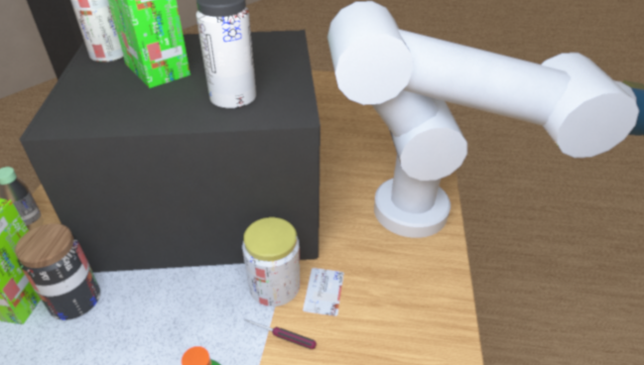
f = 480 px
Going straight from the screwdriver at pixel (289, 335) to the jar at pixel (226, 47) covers 41.1 centimeters.
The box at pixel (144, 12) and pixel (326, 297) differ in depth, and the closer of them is the box at pixel (144, 12).
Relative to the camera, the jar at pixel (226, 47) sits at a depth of 60.4 centimeters.
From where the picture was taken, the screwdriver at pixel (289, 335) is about 69.0 centimeters away.
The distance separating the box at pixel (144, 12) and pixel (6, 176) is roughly 38.9 centimeters.
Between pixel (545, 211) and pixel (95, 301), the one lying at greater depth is pixel (545, 211).
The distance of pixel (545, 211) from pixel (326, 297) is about 184.8 centimeters.
